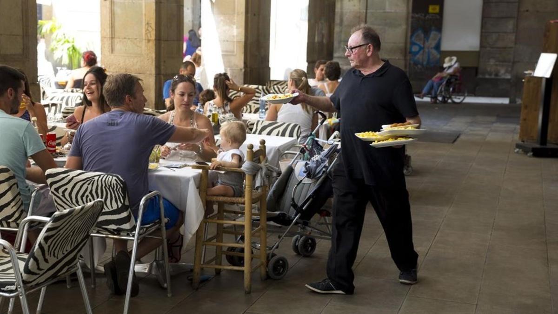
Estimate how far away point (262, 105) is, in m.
8.453
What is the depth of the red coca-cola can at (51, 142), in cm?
495.3
